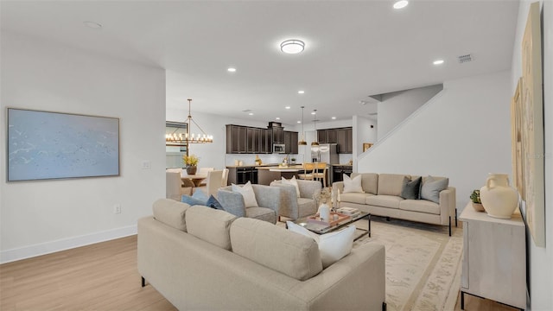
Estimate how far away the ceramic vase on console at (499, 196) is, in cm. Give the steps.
Endpoints: (499, 173), (499, 218)
True size ≈ 35.6 cm
Size in the image = 218 − 173 = 45 px
Focal length ≈ 260 px
Distance from the camera = focal length × true size / size in the image = 260 × 35.6 / 45 = 205.7 cm
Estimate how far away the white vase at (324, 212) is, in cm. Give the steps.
Endpoints: (324, 203), (324, 221)
True size ≈ 22.1 cm
Size in the image = 221 − 203 = 18 px
Distance from the camera = focal length × true size / size in the image = 260 × 22.1 / 18 = 319.2 cm
